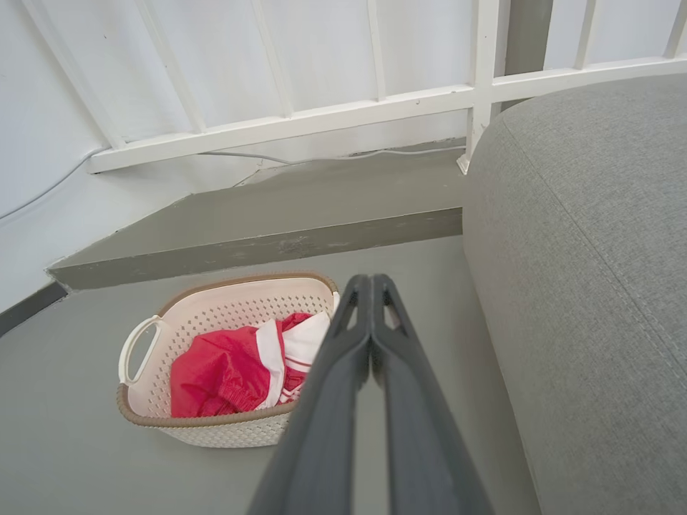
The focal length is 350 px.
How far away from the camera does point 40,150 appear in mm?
702

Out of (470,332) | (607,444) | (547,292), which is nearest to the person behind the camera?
(607,444)

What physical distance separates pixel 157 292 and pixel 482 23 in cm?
84.1

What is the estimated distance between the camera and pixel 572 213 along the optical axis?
0.876 ft

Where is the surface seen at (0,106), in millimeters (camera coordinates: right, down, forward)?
(-633, -279, 634)

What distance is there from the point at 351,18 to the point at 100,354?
0.90m

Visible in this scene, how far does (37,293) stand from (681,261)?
1087 millimetres

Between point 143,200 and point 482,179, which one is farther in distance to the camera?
point 143,200

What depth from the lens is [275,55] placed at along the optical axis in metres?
0.65

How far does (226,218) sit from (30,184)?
0.39 m

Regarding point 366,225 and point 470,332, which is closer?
point 470,332

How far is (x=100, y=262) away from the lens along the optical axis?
0.79m

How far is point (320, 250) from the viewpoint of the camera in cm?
75.9

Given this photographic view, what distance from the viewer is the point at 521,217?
317 millimetres

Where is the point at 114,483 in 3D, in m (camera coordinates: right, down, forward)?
(-0.321, 0.318, 0.488)

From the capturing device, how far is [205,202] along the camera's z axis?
2.974 feet

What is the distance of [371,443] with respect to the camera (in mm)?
447

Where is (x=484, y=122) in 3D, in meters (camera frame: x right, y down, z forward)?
(0.297, -0.282, 0.714)

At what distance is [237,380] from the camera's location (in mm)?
486

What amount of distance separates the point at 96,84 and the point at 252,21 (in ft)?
1.19

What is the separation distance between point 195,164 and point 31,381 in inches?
23.14

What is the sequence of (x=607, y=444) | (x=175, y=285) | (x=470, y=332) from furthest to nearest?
(x=175, y=285)
(x=470, y=332)
(x=607, y=444)
